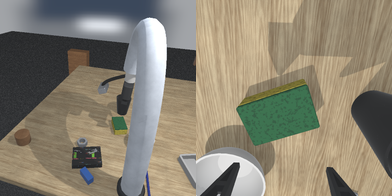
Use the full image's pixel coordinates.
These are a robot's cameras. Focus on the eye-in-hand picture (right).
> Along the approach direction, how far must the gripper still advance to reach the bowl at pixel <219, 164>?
9.0 centimeters
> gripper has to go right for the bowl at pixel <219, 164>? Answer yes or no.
No
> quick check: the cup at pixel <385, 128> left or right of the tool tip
Right
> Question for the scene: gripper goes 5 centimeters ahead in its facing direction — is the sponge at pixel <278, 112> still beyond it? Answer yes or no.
Yes
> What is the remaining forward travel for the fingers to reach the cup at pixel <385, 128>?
2.7 centimeters
